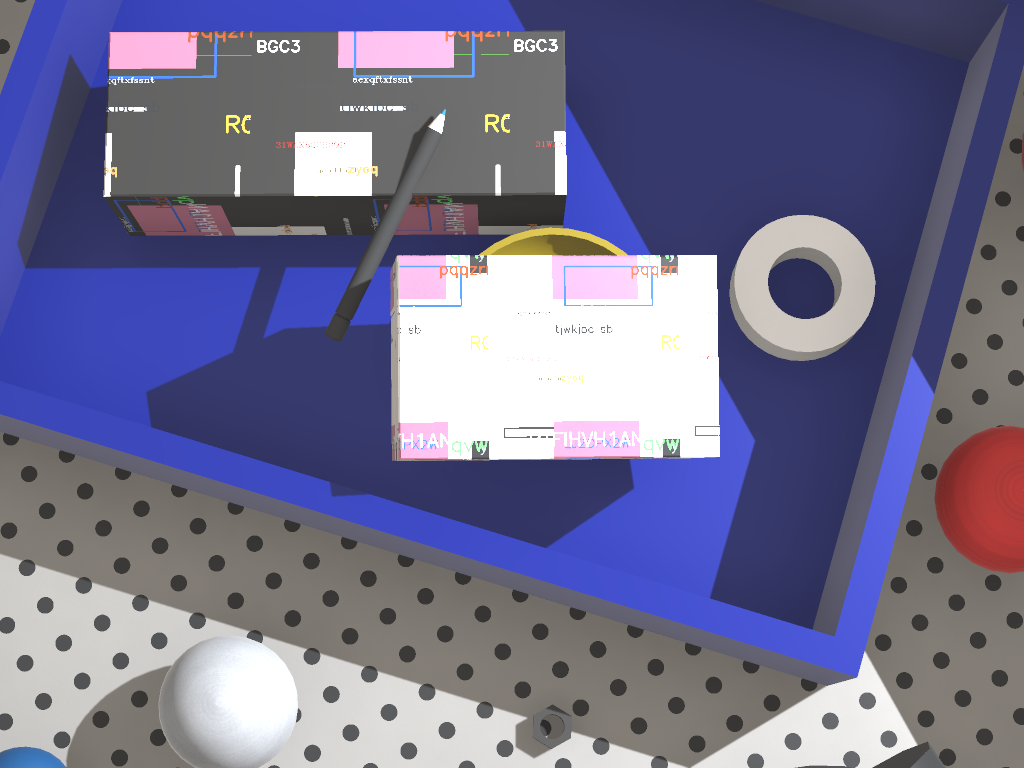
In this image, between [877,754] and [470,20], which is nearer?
[877,754]

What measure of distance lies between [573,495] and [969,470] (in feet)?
0.550

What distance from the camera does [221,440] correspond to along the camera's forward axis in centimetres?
88.2

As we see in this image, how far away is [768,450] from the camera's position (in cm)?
88.3

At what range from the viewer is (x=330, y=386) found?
887mm

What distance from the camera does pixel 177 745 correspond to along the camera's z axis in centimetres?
81.9

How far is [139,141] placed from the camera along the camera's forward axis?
2.762ft

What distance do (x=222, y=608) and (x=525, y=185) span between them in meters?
0.223

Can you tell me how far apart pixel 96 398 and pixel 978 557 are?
0.383m

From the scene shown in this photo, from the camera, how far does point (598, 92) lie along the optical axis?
35.96 inches

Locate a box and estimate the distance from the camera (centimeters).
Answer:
[334,131], 84.3 centimeters

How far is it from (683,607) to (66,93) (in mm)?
347

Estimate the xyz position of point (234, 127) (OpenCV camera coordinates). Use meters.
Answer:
(-0.115, -0.106, 0.843)

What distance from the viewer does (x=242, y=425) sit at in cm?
88.4

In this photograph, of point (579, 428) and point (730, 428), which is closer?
point (579, 428)

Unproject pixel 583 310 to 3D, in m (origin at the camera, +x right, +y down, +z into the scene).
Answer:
(0.028, -0.029, 0.790)

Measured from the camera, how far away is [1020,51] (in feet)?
2.764

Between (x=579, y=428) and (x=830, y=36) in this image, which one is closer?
(x=579, y=428)
